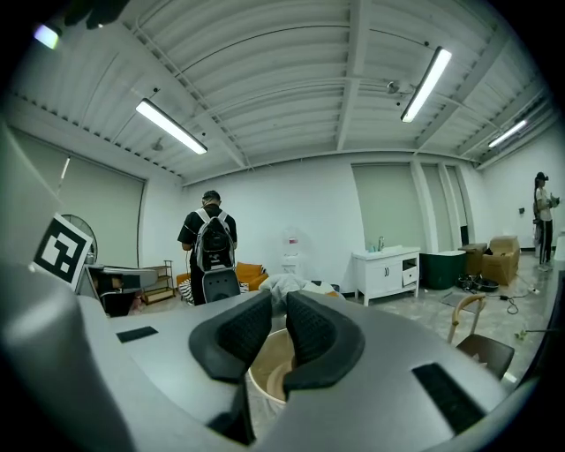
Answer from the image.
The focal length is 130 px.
- how far away is the spot at (239,265) from the camera in this shot
- 2.40 m.
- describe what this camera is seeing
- A fisheye view past black gripper fingers into a white-walled room with a person wearing a backpack, a white cabinet, cardboard boxes, a chair and another person standing at the far right.
- Measure how far the white cabinet at (387,269) and the spot at (269,234) are from each other.
- 2.02 m.
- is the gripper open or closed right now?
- looks partly open
- between the white cabinet at (387,269) and the spot at (251,276) which is further from camera
- The spot at (251,276).
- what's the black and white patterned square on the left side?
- It's a printed fiducial marker, like an ArUco tag.
- Give me the depth of the spot at (300,145).
- 2.36 m.
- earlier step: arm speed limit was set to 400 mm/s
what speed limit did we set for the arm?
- 400 mm/s
